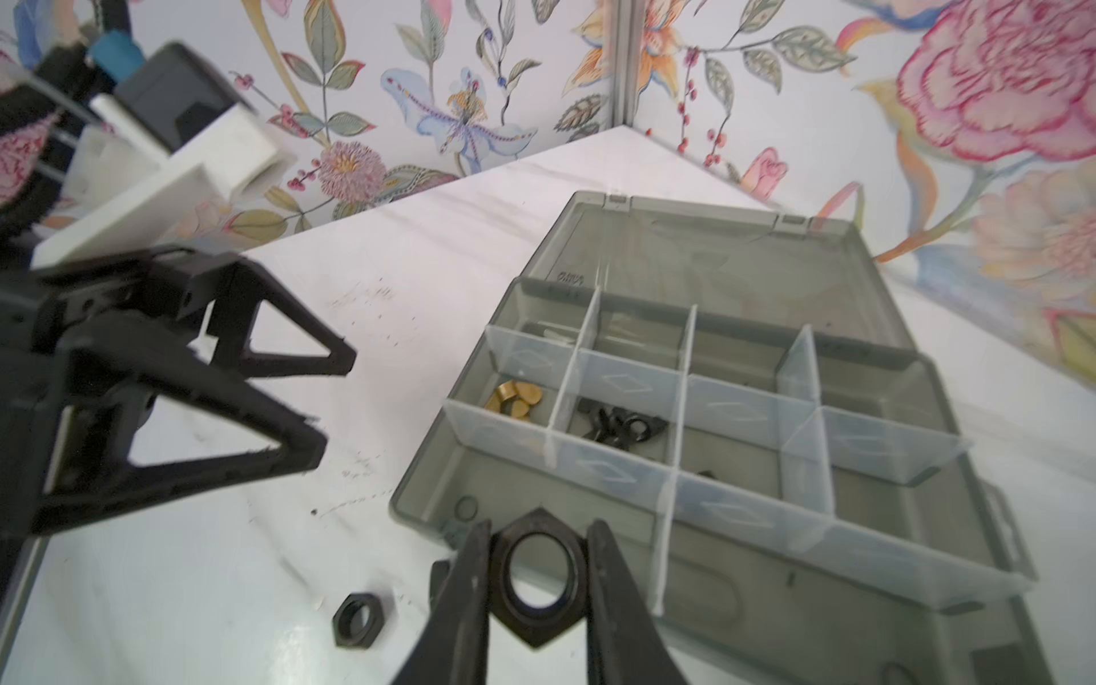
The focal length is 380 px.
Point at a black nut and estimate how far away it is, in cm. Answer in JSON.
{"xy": [351, 636], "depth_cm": 21.6}
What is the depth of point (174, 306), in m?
0.167
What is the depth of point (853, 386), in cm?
28.3
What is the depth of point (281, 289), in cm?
22.4
